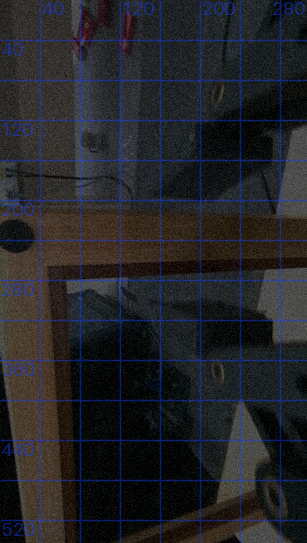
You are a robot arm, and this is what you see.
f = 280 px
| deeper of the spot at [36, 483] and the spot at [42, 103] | the spot at [42, 103] |
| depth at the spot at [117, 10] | 1.39m |
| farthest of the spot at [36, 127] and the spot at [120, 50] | the spot at [120, 50] |
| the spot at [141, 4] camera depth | 1.27m |
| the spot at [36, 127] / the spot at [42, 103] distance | 0.10m |
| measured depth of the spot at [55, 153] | 1.23m |
